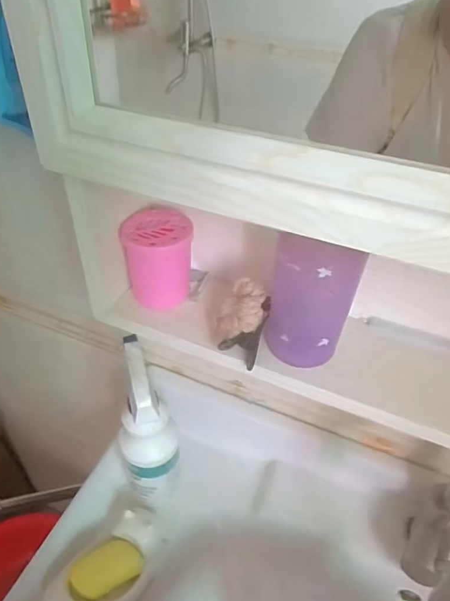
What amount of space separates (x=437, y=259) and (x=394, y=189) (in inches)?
1.82

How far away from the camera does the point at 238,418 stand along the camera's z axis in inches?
24.72

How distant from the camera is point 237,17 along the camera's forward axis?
6.316 feet

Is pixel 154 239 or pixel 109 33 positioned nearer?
pixel 154 239

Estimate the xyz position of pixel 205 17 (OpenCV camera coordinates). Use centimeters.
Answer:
(-8.0, -111.5, 183.7)

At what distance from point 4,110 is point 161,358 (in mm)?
381

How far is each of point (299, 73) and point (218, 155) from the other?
6.249 feet

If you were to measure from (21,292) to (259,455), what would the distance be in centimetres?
41.6

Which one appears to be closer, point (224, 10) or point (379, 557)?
point (379, 557)

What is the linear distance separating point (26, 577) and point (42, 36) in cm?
49.9

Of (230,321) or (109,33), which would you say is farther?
(109,33)

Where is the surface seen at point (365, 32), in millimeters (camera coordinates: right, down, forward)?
(179, -341, 599)

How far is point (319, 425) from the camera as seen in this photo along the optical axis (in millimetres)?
572

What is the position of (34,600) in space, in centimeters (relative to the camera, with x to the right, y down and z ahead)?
(-20.2, 31.7, 45.8)

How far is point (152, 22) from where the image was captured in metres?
1.770

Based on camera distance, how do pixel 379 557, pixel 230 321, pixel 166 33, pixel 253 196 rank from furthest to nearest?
pixel 166 33, pixel 379 557, pixel 230 321, pixel 253 196

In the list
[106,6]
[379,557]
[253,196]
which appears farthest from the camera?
[106,6]

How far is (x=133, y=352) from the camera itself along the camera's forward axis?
439mm

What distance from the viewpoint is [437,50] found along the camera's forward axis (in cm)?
56.2

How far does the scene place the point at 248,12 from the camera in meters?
1.903

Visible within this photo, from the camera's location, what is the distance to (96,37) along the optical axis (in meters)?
1.702

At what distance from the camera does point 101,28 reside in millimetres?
1677

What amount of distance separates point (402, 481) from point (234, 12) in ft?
6.473
